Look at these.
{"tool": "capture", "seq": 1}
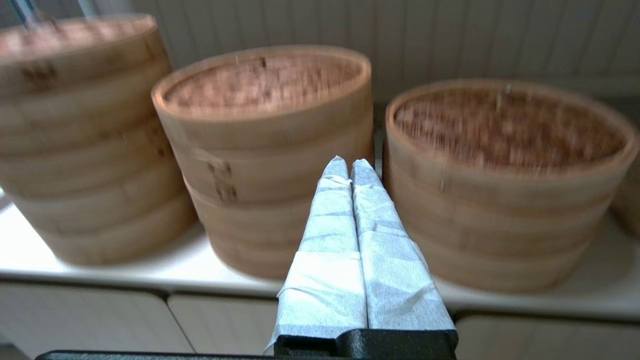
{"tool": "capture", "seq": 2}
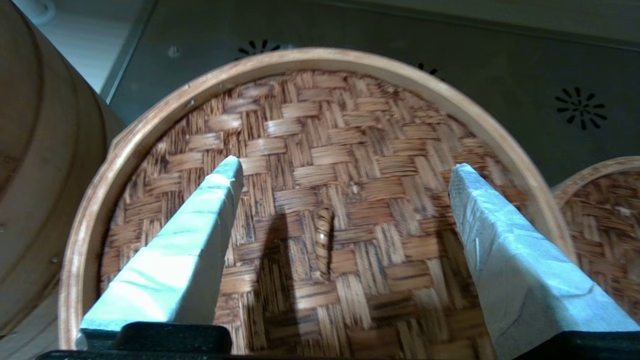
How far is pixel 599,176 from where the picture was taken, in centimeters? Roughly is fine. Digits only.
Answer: 27
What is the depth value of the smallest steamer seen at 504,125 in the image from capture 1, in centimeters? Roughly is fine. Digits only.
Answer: 38
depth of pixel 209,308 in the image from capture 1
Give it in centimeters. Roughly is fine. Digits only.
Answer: 50
